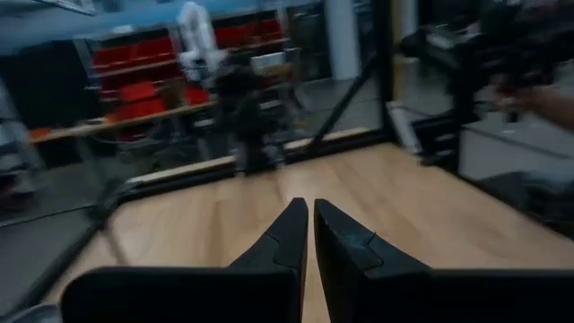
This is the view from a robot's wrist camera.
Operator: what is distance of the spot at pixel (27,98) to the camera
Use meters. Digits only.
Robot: 3.162
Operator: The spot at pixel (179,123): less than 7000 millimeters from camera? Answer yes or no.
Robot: Yes
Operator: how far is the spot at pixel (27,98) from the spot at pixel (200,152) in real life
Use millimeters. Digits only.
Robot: 1946
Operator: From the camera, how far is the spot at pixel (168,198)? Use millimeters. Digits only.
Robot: 711
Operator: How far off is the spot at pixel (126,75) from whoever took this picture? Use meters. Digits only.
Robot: 3.286
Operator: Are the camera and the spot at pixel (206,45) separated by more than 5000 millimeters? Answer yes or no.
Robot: No
